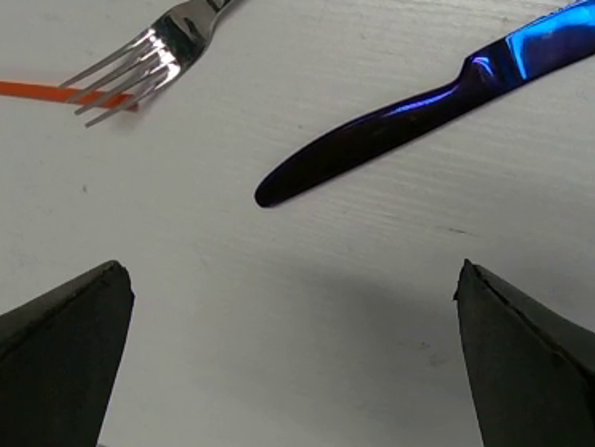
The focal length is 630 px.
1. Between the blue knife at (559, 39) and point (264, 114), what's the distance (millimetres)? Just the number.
117
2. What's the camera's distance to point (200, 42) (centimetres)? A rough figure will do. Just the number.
26
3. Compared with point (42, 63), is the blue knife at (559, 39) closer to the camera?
Yep.
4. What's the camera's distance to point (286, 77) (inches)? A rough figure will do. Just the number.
10
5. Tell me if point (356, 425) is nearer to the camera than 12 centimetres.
Nope.
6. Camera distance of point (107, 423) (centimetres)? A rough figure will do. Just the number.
33
